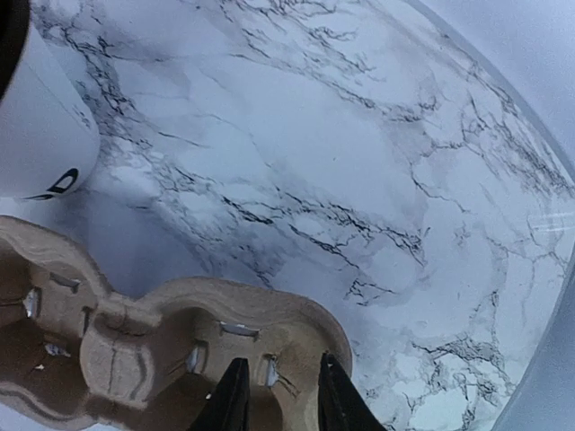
| point [305, 21] z distance from camera (cm) | 19 |
| viewer distance to point [540, 206] (cm) | 21 |
| camera range to point [331, 226] (cm) | 18 |
| depth to point [529, 72] (cm) | 20 |
| depth to point [29, 310] (cm) | 14 |
| camera depth of point [92, 127] (cm) | 14 |
| point [331, 226]–point [305, 21] distance (cm) | 14 |
| point [529, 72] distance from point [92, 127] (cm) | 35 |
